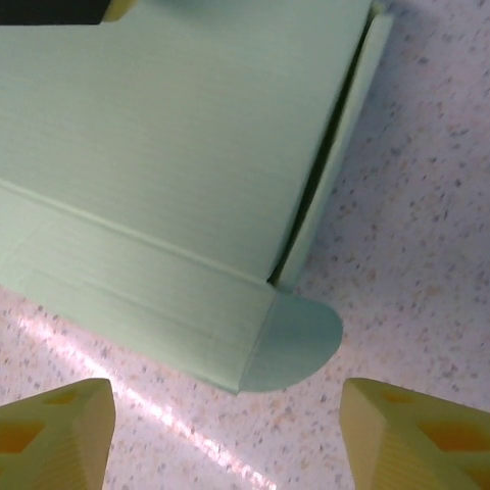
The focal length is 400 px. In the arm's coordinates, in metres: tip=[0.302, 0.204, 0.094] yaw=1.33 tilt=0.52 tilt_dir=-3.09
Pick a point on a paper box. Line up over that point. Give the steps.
Paper box: at (132, 173)
Where the gripper would land: (246, 357)
Offset right in the picture ≈ -0.039 m
Offset up in the picture ≈ 0.063 m
Picture right, in the arm's axes = (cos(yaw), sin(yaw)) = (cos(1.33), sin(1.33)) = (0.238, 0.971)
Picture up, in the arm's axes = (-sin(yaw), cos(yaw)) = (-0.971, 0.238)
Move = offset right × picture right + offset up × picture up = -0.039 × (0.238, 0.971) + 0.063 × (-0.971, 0.238) = (-0.070, -0.023) m
Target = tip + move = (0.302, 0.204) + (-0.070, -0.023) = (0.232, 0.181) m
Length of the move = √((-0.070)² + (-0.023)²) = 0.074 m
Lined up before moving (within 0.02 m)? 0.074 ≥ 0.02, so no
